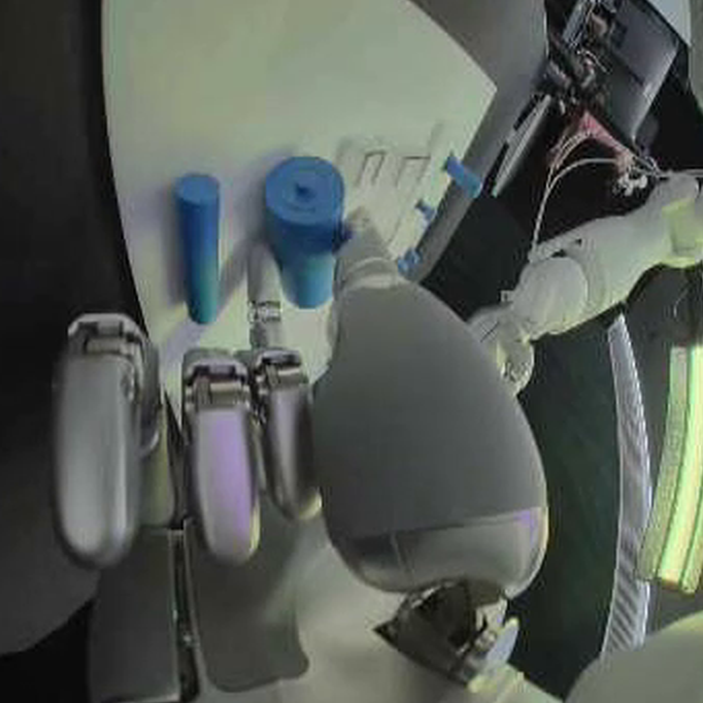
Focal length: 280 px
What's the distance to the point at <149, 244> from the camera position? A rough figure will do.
Approximately 3 in.
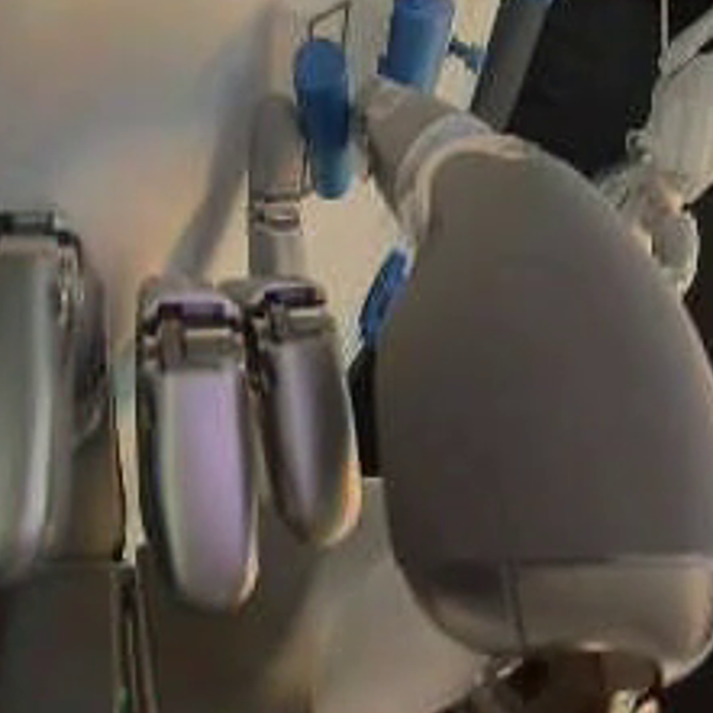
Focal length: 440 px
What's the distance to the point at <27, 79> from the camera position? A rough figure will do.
Approximately 2 in.
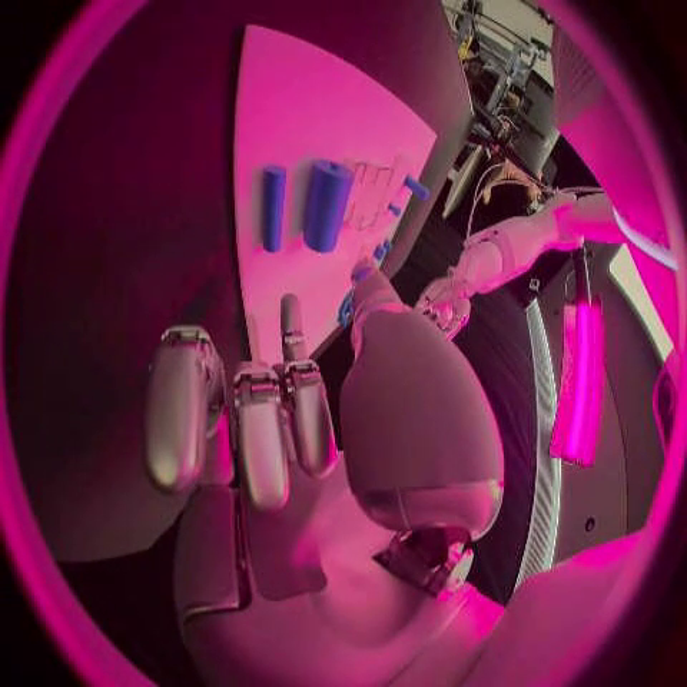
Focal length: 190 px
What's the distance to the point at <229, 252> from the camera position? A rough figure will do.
Approximately 5 in.
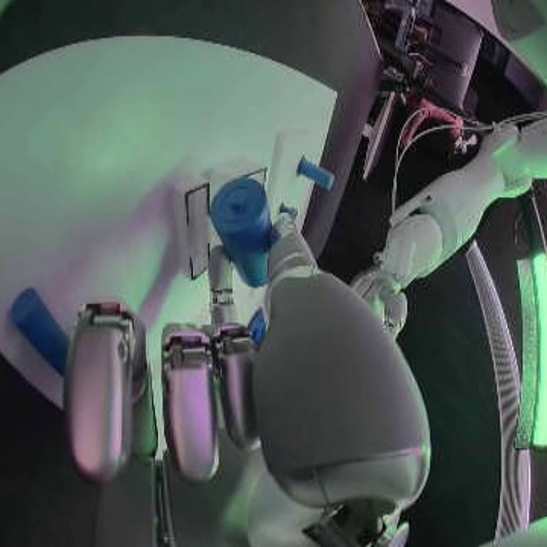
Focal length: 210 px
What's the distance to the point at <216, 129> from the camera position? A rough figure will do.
Approximately 5 in.
